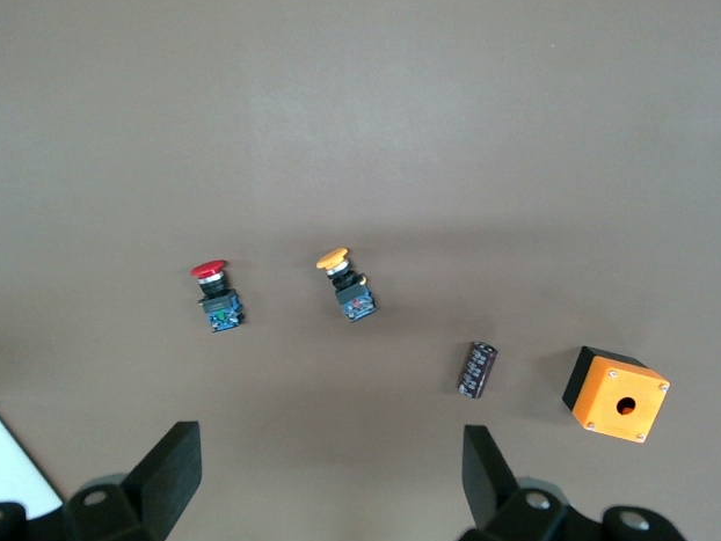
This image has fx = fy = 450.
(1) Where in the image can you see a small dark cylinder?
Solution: x=478, y=368
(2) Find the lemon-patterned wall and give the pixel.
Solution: There isn't a lemon-patterned wall in this view.
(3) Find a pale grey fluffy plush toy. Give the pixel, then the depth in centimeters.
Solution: I don't see any pale grey fluffy plush toy in this image.
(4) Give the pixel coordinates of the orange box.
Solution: x=617, y=394
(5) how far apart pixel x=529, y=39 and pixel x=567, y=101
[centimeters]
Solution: approx 7.6 cm
